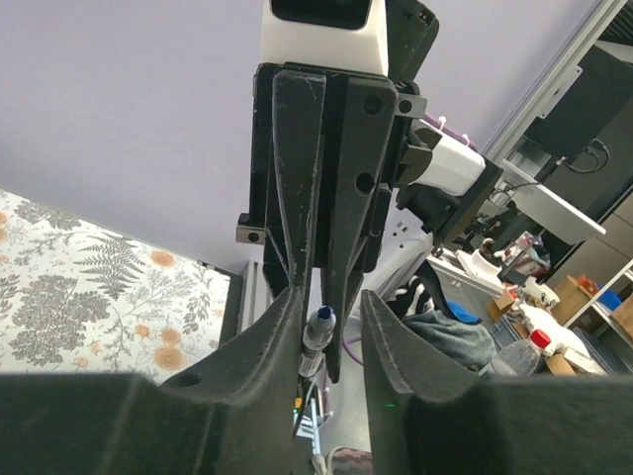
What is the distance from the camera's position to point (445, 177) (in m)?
0.46

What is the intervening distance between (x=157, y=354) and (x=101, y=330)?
0.08 meters

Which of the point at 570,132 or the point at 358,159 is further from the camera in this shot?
the point at 570,132

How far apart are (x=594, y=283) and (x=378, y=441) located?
478.1cm

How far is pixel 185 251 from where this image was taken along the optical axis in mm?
852

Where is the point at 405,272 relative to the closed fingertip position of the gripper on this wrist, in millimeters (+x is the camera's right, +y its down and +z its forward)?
(163, 47, 653)

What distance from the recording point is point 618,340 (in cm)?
354.8

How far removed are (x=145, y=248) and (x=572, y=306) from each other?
4021 millimetres

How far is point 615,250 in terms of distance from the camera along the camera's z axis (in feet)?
13.00

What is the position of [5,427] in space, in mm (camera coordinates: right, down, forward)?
(-23, 14, 32)

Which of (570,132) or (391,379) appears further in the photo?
(570,132)

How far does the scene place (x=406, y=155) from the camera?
31.2 cm

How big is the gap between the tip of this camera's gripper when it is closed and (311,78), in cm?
9.0

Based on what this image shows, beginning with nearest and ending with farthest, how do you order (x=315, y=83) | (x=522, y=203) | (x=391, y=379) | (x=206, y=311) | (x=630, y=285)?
(x=391, y=379)
(x=315, y=83)
(x=206, y=311)
(x=522, y=203)
(x=630, y=285)

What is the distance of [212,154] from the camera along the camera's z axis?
0.76 meters

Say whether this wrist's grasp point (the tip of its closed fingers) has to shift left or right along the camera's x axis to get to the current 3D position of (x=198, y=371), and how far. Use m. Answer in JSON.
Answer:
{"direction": "left", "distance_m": 0.027}

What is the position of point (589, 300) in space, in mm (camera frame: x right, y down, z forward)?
(2426, 557, 3615)

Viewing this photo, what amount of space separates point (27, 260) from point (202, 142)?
12.51 inches

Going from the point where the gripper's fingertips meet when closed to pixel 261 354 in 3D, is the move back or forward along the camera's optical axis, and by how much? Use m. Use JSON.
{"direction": "back", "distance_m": 0.063}

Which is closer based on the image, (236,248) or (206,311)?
(206,311)

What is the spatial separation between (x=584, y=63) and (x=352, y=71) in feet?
2.83

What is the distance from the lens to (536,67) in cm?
71.6

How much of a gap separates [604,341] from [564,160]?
362.3cm

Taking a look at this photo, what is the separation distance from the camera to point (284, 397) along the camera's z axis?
9.0cm

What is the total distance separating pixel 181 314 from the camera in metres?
0.66

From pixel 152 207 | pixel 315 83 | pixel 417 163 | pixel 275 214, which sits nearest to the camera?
pixel 315 83

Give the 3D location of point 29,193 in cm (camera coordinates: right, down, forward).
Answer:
(-50.4, -7.7, 76.7)
